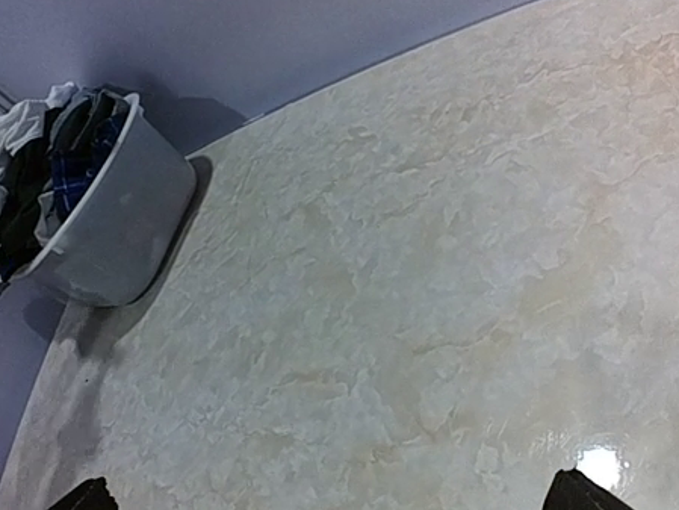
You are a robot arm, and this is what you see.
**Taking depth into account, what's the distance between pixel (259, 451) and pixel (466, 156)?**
11.2 inches.

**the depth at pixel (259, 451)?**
14.6 inches.

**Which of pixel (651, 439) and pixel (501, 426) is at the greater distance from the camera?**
Pixel (501, 426).

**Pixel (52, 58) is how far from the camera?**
27.2 inches.

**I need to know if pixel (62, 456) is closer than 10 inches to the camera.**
No.

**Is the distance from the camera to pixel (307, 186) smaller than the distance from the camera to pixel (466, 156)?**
No.

